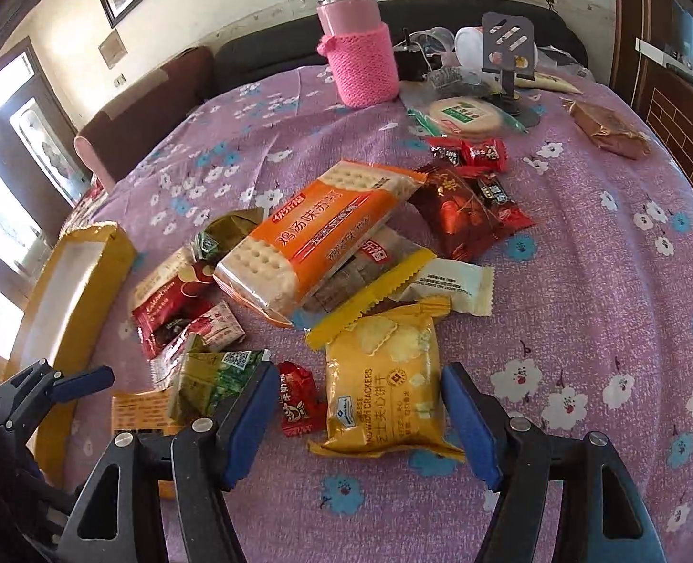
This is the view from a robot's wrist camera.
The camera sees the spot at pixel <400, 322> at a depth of 131 millimetres.
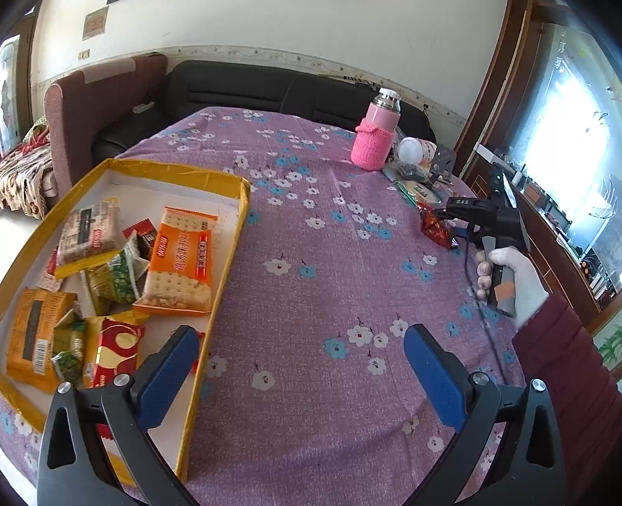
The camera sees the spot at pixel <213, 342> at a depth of 178 millimetres.
